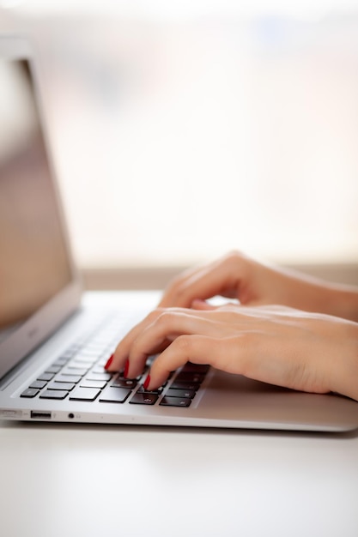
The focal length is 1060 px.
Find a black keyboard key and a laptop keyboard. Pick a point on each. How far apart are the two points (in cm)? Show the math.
Black keyboard key: at (115, 395), depth ≈ 65.7 cm
Laptop keyboard: at (106, 385), depth ≈ 67.7 cm
Offset across the image ≈ 0.8 cm
Depth offset = 67.7 - 65.7 = 2.0 cm
Total distance = √(offset across the image² + depth offset²) = √(0.8² + 2.0²) = 2.2 cm
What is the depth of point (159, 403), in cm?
64.6
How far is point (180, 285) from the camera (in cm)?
81.4
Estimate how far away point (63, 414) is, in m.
0.638
